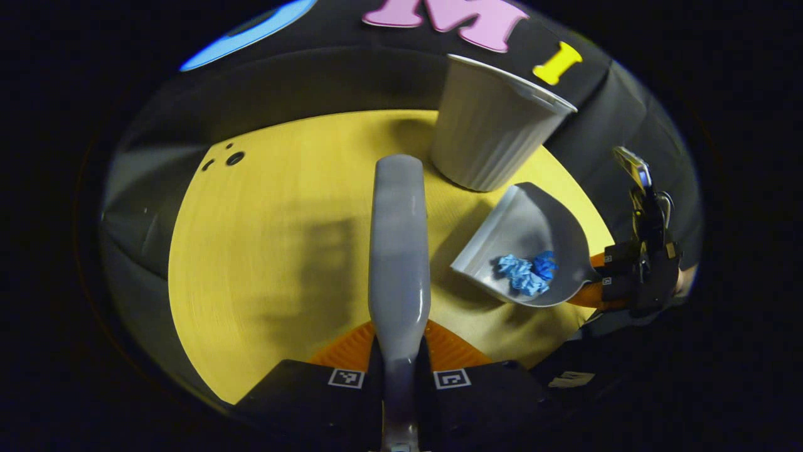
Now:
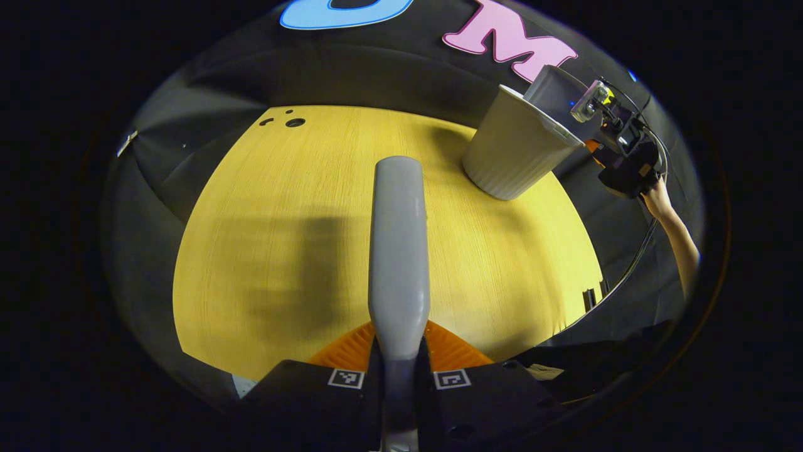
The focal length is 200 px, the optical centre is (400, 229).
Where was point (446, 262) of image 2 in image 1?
hidden
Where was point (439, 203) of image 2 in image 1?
hidden
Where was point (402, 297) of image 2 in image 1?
moved
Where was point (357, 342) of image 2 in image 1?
on the gripper
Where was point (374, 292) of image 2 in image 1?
on the gripper
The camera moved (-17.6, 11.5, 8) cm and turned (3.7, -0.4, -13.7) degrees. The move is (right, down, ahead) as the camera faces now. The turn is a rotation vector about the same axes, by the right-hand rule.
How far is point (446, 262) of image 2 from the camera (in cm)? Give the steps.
In image 1: hidden, so can't triangulate
Depth by eye: about 33.8 cm
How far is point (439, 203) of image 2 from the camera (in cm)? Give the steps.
In image 1: hidden, so can't triangulate
Depth by eye: about 40.6 cm
